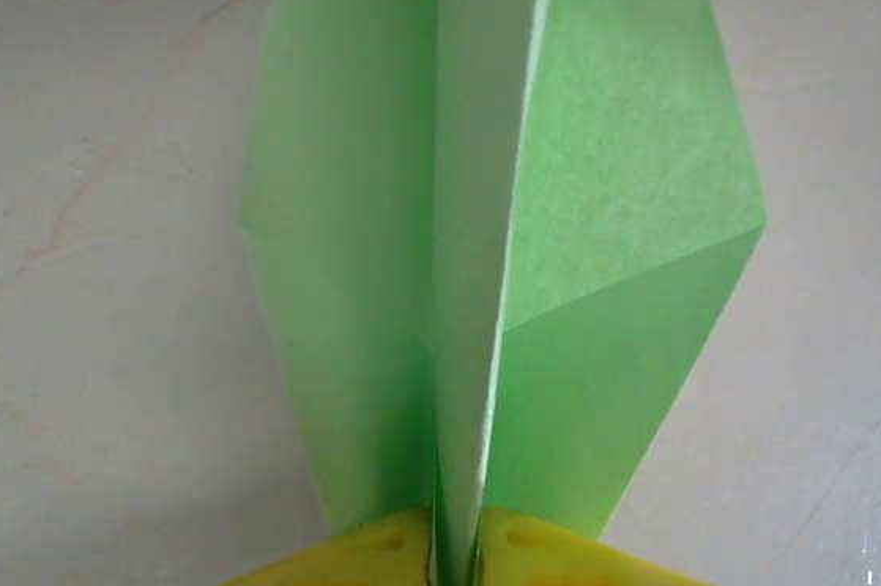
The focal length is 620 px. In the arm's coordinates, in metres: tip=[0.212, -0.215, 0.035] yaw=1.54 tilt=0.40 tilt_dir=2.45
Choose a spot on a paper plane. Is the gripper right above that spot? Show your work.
Paper plane: pixel (618, 229)
Spot straight below the gripper: (455, 538)
Offset right in the image ≈ 0.037 m
Offset up in the image ≈ 0.046 m
Image right, in the arm's axes = (cos(yaw), sin(yaw)) = (cos(1.54), sin(1.54)) = (0.031, 1.000)
Image up, in the arm's axes = (-sin(yaw), cos(yaw)) = (-1.000, 0.031)
Move = offset right * image right + offset up * image up = 0.037 * (0.031, 1.000) + 0.046 * (-1.000, 0.031) = (-0.045, 0.038) m
Target = tip + move = (0.212, -0.215) + (-0.045, 0.038) = (0.167, -0.177) m
Distance to move = sqrt((-0.045)^2 + 0.038^2) = 0.059 m
Lined up (within 0.02 m)? 0.059 >= 0.02, so no
